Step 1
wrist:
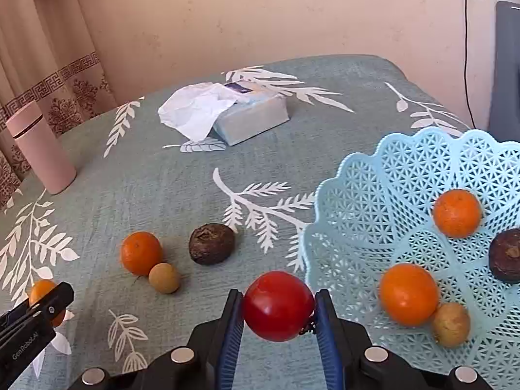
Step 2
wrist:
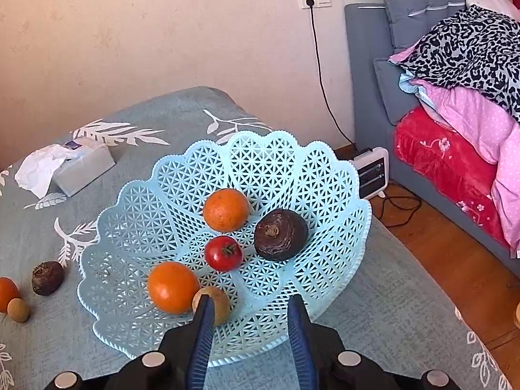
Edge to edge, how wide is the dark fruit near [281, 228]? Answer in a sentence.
I'd estimate 4.0cm.
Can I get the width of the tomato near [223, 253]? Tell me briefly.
Approximately 2.8cm.
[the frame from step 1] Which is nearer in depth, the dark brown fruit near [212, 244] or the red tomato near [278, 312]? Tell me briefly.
The red tomato, by the look of it.
